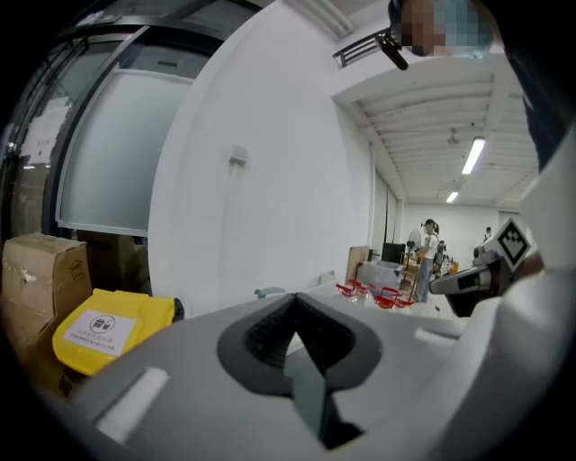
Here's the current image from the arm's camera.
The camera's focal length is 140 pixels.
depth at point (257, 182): 75 cm.
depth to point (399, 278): 121 cm.
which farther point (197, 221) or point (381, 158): Point (381, 158).
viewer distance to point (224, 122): 59 cm.
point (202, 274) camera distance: 59 cm.
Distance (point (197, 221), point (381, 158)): 325 cm.
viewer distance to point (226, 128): 60 cm.
